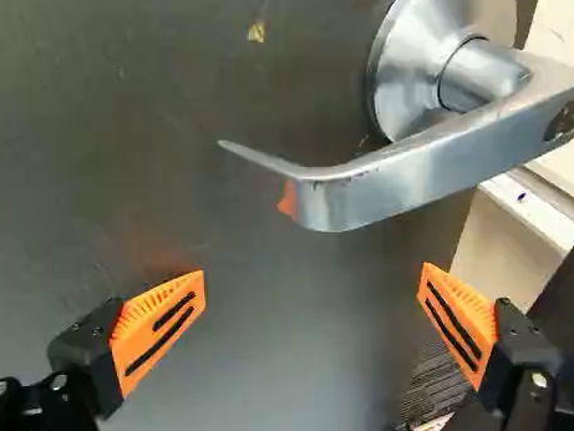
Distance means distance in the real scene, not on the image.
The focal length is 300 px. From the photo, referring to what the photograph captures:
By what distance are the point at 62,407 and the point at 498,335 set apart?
6.24 inches

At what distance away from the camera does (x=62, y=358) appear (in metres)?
0.113

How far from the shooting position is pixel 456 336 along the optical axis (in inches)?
5.42

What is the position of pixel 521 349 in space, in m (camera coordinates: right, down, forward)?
(0.092, 0.053, 0.113)

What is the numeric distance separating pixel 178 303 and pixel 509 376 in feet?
0.507

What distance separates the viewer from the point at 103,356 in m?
0.114

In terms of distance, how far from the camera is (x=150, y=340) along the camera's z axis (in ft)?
0.461

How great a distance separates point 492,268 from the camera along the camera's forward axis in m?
0.872

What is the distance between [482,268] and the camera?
35.71 inches

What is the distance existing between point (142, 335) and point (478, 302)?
0.510 ft

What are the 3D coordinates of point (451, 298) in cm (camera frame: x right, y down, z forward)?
(8.0, 4.0, 14.1)

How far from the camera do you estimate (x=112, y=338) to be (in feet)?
0.409

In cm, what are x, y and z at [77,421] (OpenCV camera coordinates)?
(-6.4, 6.3, 9.5)

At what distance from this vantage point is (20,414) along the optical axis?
0.326 feet

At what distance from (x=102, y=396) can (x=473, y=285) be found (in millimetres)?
1087

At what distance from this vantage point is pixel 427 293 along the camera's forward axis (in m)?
0.169
